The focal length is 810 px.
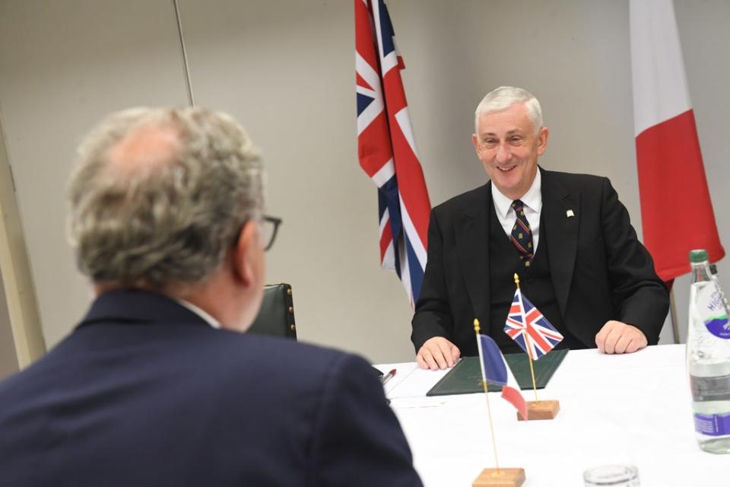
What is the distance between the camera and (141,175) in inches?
35.8

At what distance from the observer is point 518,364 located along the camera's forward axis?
2.46 metres

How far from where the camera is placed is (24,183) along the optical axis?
17.1ft

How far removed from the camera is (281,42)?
4660 mm

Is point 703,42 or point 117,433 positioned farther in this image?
point 703,42

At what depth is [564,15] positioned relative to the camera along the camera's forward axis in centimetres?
418

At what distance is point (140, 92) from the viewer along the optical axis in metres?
4.96

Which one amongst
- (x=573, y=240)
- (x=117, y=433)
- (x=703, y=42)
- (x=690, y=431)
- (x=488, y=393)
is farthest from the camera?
(x=703, y=42)

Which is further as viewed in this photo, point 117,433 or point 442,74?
point 442,74

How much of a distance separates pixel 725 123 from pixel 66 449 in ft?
12.6

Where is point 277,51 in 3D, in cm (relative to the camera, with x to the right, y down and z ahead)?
(-50, -110, 468)

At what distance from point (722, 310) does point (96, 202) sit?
125cm

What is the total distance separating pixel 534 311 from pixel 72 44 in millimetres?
3907

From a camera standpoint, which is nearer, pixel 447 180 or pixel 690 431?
pixel 690 431

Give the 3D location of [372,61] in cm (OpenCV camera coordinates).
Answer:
(4, -91, 409)

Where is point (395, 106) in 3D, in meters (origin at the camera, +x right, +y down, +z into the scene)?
(0.15, -0.68, 4.04)

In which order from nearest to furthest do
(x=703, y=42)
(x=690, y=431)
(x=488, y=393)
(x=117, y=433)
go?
1. (x=117, y=433)
2. (x=690, y=431)
3. (x=488, y=393)
4. (x=703, y=42)

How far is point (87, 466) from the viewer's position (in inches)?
34.1

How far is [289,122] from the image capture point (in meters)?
4.73

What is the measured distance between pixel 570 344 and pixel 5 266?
373 cm

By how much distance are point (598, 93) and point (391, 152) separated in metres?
1.11

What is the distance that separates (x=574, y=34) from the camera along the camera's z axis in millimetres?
4180

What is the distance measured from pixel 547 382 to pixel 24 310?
4057mm
